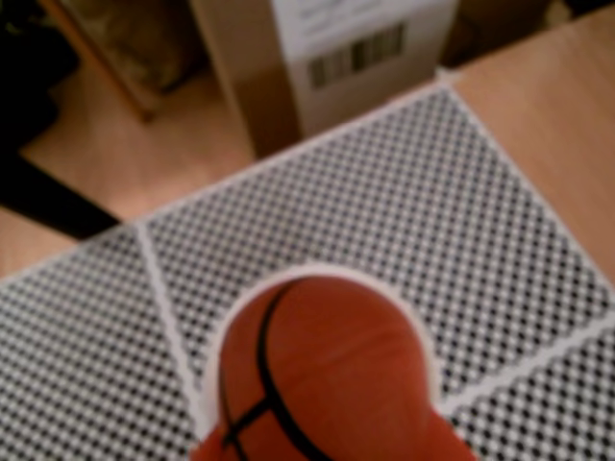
| camera-to-spot at pixel (612, 239) distance (m) | 0.22 |
| the spot at pixel (139, 177) z distance from camera (m) | 0.77 |
| the spot at pixel (585, 264) depth (m) | 0.21 |
| sensor-to-spot at pixel (156, 120) distance (m) | 0.82 |
| shallower of the spot at pixel (182, 257) and the spot at pixel (347, 117) | spot at pixel (182, 257) |
| the spot at pixel (46, 224) camera distance (m) | 0.22 |
